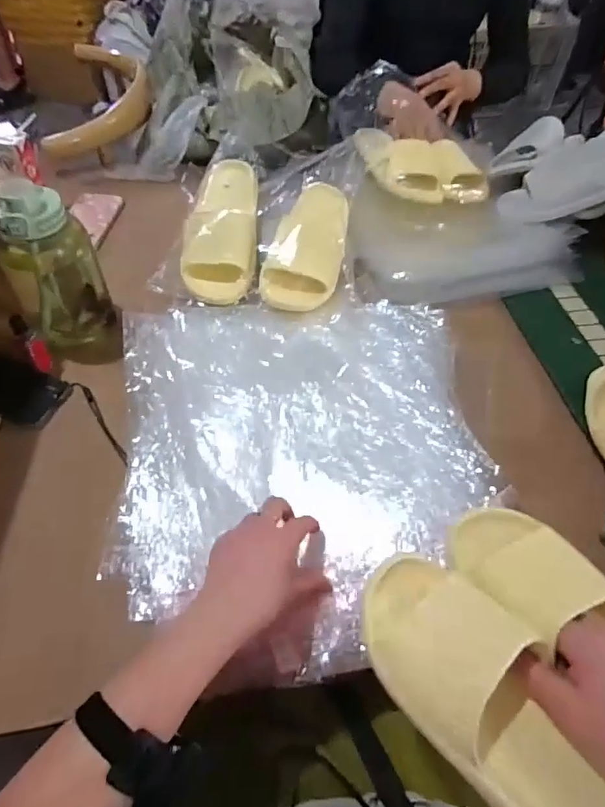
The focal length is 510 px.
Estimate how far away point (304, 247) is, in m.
0.720
